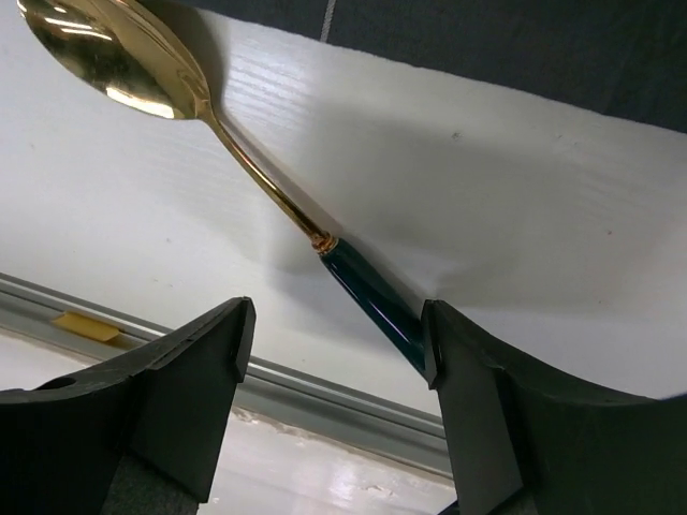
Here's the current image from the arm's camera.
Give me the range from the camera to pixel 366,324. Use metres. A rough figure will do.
Approximately 0.17m.
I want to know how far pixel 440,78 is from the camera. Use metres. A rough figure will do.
0.10m from the camera.
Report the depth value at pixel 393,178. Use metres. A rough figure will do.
Depth: 0.13m.
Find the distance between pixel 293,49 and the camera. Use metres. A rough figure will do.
Approximately 0.11m.
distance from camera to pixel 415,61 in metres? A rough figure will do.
Pixel 415,61 sits about 0.09m away.
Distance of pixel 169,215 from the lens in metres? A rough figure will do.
I'd say 0.16m.
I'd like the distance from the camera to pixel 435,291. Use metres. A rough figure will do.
Pixel 435,291 sits about 0.15m away.
